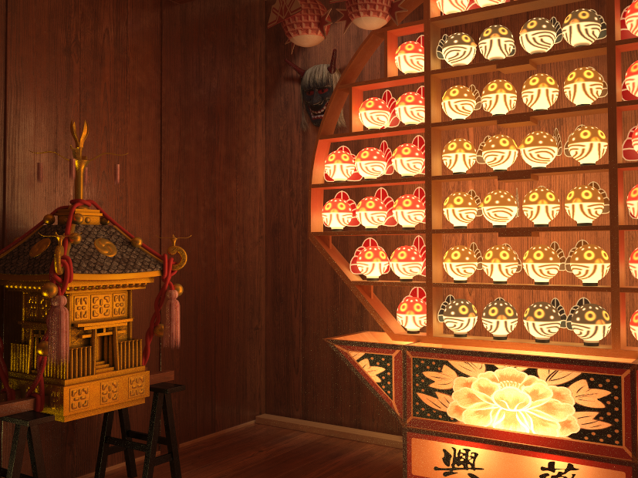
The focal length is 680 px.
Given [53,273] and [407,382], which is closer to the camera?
[53,273]

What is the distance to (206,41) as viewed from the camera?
372cm

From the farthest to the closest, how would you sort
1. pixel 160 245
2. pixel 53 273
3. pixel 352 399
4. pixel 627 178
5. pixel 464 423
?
1. pixel 352 399
2. pixel 160 245
3. pixel 627 178
4. pixel 464 423
5. pixel 53 273

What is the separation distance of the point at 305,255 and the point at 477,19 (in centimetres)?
170

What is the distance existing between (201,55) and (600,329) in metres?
2.46

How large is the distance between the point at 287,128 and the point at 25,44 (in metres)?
1.56

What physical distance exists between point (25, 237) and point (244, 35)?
1888 mm

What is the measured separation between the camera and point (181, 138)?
3569 mm

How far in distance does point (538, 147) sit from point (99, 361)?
1844mm

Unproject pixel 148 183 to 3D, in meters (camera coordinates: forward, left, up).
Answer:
(3.39, 0.83, 0.28)

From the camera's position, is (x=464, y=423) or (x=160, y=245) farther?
(x=160, y=245)

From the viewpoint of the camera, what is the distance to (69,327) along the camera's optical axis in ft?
8.21

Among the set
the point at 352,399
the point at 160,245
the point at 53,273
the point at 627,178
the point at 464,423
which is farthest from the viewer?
the point at 352,399

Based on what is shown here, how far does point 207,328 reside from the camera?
3705 mm

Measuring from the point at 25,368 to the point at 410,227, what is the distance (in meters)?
1.59

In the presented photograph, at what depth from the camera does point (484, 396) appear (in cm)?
252

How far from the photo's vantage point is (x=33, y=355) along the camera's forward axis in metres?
2.60

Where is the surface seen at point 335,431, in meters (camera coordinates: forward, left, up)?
(3.66, -0.09, -1.03)

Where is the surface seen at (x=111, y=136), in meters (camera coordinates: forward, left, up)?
(3.21, 0.96, 0.48)

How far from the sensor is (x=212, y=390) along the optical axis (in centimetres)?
373

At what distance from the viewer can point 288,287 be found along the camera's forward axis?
4006 millimetres

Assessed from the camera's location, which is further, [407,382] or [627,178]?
[627,178]

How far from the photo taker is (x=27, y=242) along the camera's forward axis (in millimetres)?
2648
